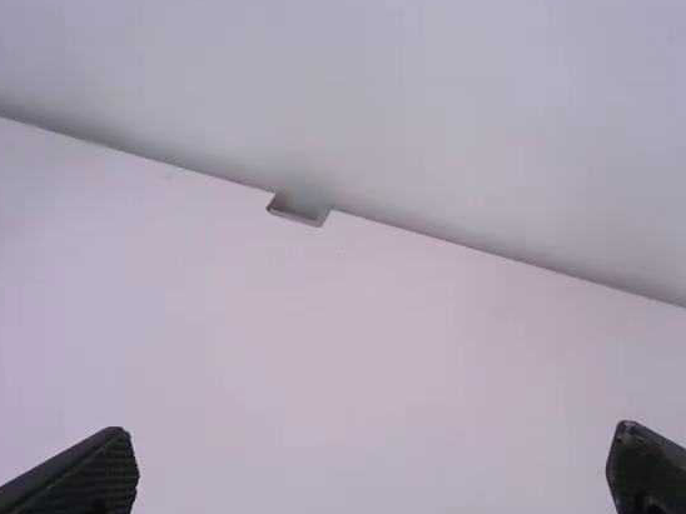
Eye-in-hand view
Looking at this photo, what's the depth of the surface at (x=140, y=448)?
36.4cm.
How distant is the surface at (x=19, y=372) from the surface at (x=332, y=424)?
25.6cm.
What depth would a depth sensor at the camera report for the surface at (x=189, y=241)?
50.2cm.
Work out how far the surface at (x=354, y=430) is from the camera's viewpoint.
37.6cm.
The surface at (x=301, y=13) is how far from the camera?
42.4cm.
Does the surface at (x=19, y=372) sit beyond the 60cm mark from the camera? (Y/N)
N.
